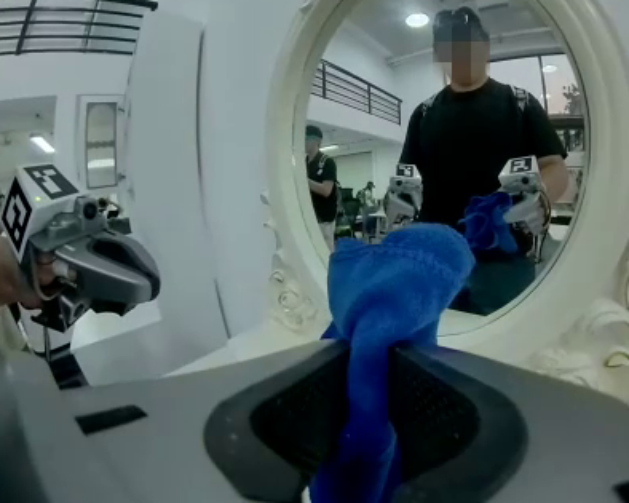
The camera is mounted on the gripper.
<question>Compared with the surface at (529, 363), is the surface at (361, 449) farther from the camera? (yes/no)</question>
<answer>No</answer>
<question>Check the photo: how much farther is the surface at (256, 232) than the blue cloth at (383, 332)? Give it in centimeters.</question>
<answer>~58.0 cm</answer>
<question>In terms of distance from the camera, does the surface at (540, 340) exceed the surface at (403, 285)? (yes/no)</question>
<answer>Yes</answer>
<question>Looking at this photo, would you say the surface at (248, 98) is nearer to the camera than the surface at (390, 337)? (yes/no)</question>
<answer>No</answer>
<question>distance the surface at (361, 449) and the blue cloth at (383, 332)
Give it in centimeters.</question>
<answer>~6.6 cm</answer>
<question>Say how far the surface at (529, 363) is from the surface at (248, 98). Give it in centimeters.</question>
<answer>~79.3 cm</answer>
